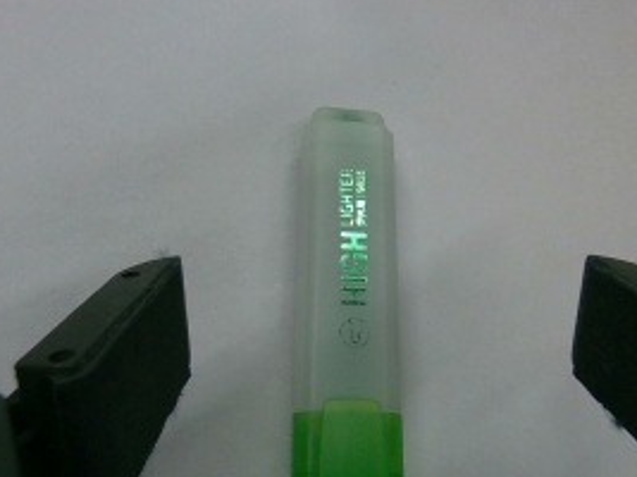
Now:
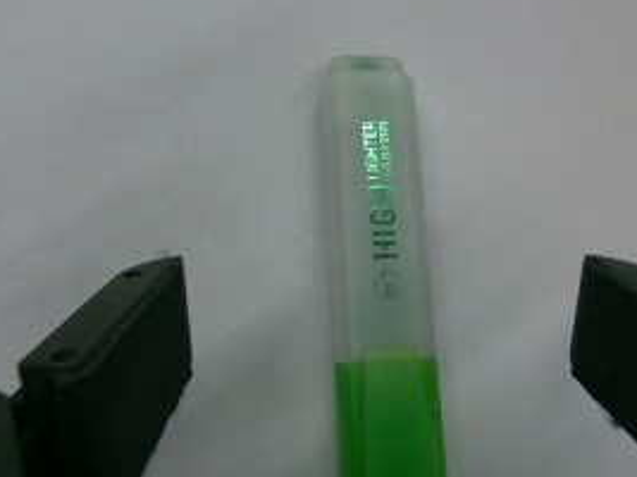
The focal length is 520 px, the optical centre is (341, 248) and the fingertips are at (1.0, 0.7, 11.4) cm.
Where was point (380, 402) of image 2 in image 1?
[337, 457]
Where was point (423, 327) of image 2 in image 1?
[389, 380]
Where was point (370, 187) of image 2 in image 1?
[344, 233]
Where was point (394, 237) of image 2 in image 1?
[365, 284]
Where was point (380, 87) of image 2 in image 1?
[360, 137]
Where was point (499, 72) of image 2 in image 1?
[479, 137]
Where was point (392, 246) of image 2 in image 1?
[361, 294]
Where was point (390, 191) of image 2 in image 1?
[363, 239]
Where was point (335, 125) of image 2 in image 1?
[312, 171]
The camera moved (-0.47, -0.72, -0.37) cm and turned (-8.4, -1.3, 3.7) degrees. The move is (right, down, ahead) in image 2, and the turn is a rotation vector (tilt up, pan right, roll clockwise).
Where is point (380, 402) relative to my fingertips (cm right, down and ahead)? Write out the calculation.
Match in image 1: (337, 457)
Lens distortion: small
Corrected for the turn = (337, 457) rotated by (8.4, 1.3, -3.7) degrees = (359, 372)
Parallax in y = 372 - 402 = -30 px
Pixels from centre = 372 - 248 = 124 px
Depth = (focal length * move down - pixels from centre * move ahead) / parallax = (520 * (-0.72) - 124 * (-0.37)) / (-30) = (-374.4 - (-45.88)) / (-30) = -328.52 / (-30) = 11.0 cm
Right of the camera = (x - centre x) * depth / focal length = (380 - 341) * 11.0 / 520 = 0.8 cm
Down from the camera = (y - centre y) * depth / focal length = (402 - 248) * 11.0 / 520 = 3.3 cm
Offset = (right, down, depth) - fingertips = (0.8, 3.3, 11.0) - (1.0, 0.7, 11.4) = (-0.2, 2.6, -0.4) cm
Between the fingers? no
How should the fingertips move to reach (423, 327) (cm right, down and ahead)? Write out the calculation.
Match in image 1: (389, 380)
Lens distortion: small
Corrected for the turn = (389, 380) rotated by (8.4, 1.3, -3.7) degrees = (405, 298)
Parallax in y = 298 - 327 = -29 px
Pixels from centre = 298 - 248 = 50 px
Depth = (focal length * move down - pixels from centre * move ahead) / parallax = (520 * (-0.72) - 50 * (-0.37)) / (-29) = (-374.4 - (-18.5)) / (-29) = -355.9 / (-29) = 12.3 cm
Right of the camera = (x - centre x) * depth / focal length = (423 - 341) * 12.3 / 520 = 1.9 cm
Down from the camera = (y - centre y) * depth / focal length = (327 - 248) * 12.3 / 520 = 1.9 cm
Offset = (right, down, depth) - fingertips = (1.9, 1.9, 12.3) - (1.0, 0.7, 11.4) = (0.9, 1.2, 0.9) cm
Between the fingers? maybe
